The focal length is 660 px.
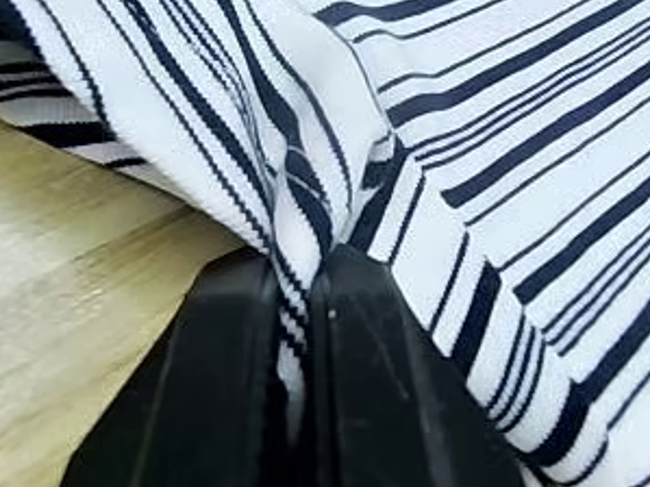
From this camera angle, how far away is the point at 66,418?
0.089m

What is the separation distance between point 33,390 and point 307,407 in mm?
37

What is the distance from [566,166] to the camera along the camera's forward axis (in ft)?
0.441

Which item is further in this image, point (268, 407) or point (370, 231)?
point (370, 231)

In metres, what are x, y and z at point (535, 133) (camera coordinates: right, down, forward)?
(0.043, -0.022, 0.134)

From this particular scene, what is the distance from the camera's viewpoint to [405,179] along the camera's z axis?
10.8 centimetres

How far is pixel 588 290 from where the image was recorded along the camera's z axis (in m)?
0.125

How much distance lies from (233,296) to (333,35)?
54 millimetres

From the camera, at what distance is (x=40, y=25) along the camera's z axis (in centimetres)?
8.1

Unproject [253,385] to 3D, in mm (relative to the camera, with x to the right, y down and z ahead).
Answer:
(-7, 14, 66)

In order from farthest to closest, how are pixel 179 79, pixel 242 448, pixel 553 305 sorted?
pixel 553 305 > pixel 179 79 > pixel 242 448

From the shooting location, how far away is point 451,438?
6.2 centimetres

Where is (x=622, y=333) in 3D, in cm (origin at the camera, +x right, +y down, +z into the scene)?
(5.6, 1.7, 12.4)

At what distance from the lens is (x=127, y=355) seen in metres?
0.093

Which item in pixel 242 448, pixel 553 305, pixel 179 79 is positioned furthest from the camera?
pixel 553 305

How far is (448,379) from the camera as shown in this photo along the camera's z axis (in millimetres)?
67

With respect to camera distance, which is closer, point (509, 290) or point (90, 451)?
point (90, 451)

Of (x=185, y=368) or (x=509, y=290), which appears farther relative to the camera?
(x=509, y=290)

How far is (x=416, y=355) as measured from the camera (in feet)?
0.224

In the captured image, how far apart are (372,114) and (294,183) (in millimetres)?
22

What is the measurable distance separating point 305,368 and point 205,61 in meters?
0.046

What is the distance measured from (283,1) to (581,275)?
0.075 meters

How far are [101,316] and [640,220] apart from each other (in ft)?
0.355
